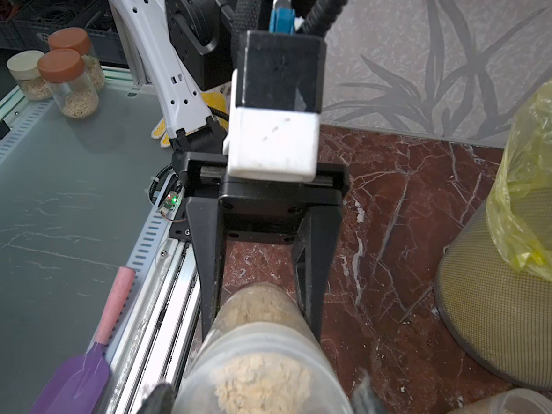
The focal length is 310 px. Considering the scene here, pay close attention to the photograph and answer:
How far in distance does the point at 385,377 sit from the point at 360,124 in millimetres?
558

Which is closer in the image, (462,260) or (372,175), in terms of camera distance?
(462,260)

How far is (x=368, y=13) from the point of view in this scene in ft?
2.058

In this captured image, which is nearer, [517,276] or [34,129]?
[517,276]

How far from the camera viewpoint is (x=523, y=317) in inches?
13.87

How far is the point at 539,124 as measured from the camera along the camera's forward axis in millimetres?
299

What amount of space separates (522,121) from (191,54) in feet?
1.045

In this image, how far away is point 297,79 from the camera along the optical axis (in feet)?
0.363

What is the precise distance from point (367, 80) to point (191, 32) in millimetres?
563

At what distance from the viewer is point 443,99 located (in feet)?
2.386

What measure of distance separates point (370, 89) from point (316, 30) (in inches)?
26.08

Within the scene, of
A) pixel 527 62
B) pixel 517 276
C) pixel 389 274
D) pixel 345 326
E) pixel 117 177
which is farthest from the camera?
pixel 527 62

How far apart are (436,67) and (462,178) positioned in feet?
0.729

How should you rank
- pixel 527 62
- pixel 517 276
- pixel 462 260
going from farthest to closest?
pixel 527 62
pixel 462 260
pixel 517 276

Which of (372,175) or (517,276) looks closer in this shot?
(517,276)

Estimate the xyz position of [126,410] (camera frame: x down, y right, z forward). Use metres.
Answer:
(0.243, -0.191, 0.384)

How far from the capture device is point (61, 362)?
1.332 feet

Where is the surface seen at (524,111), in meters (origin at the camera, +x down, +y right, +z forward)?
(-0.087, 0.243, 0.329)

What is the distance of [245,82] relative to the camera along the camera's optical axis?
0.359 ft

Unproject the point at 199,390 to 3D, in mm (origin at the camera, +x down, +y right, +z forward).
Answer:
(45, -21, 81)

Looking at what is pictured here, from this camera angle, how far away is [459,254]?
17.22 inches

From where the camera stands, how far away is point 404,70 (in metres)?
0.695

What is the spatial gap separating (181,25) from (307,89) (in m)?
0.188
